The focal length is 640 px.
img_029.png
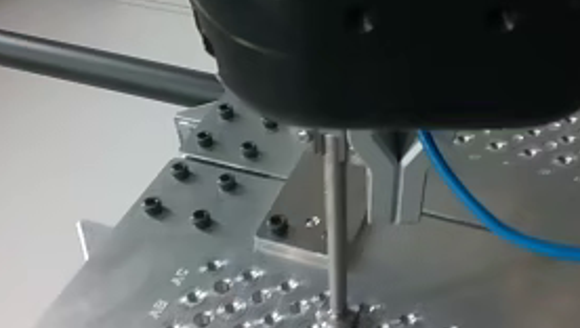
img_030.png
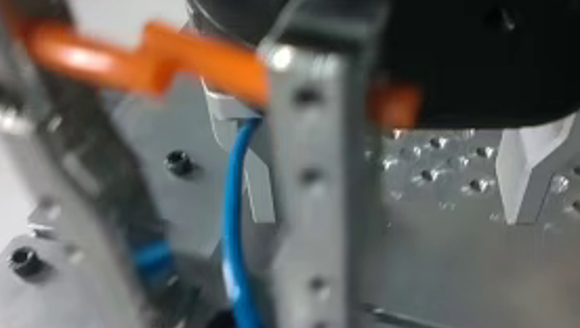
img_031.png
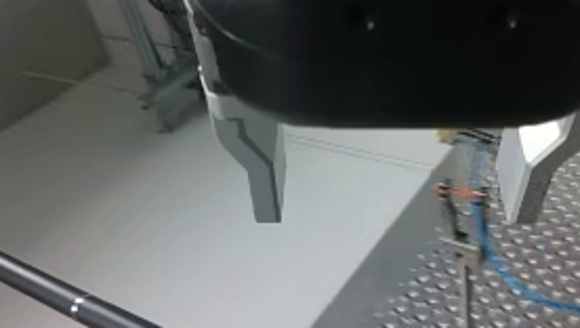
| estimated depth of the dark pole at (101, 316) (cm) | 66.2 |
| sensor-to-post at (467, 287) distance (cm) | 45.6 |
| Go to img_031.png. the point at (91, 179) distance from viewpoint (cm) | 217.6 |
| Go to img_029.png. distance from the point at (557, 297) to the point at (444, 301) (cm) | 5.4 |
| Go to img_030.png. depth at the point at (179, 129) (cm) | 28.4 |
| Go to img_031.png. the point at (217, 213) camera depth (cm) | 188.2 |
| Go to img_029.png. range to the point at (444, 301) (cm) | 29.9 |
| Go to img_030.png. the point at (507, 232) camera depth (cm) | 23.5 |
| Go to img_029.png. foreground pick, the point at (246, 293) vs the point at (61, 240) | point at (246, 293) |
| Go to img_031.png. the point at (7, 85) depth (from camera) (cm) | 258.3 |
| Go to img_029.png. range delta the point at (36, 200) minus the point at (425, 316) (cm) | 109.7 |
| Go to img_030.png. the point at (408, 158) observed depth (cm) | 26.5 |
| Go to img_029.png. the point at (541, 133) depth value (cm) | 38.6 |
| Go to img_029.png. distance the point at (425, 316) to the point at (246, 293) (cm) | 8.6 |
